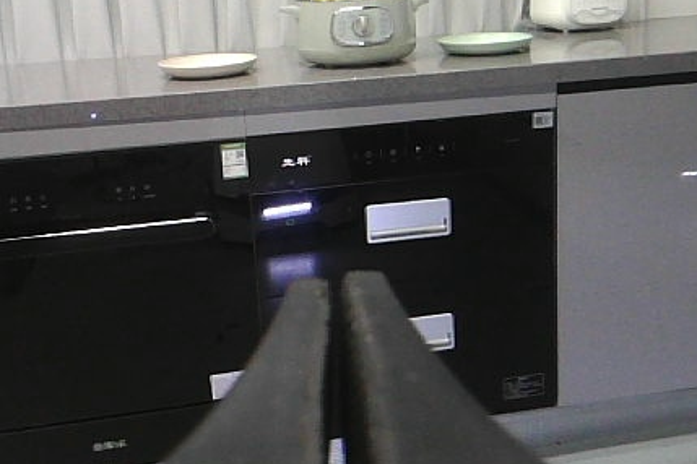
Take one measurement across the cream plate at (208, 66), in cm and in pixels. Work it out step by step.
True span ≈ 17.9 cm
Edge pixels: (158, 66), (252, 66)
Span in pixels = 252 - 158 = 94 px
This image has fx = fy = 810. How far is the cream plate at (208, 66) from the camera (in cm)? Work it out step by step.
Distance = focal length · true span / span in pixels = 810 · 17.9 / 94 = 154.2 cm
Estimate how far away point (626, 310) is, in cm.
163.3
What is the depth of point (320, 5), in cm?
153.6
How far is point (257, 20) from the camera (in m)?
2.02
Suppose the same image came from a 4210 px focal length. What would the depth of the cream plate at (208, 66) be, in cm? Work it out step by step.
Distance = focal length · true span / span in pixels = 4210 · 17.9 / 94 = 801.7 cm
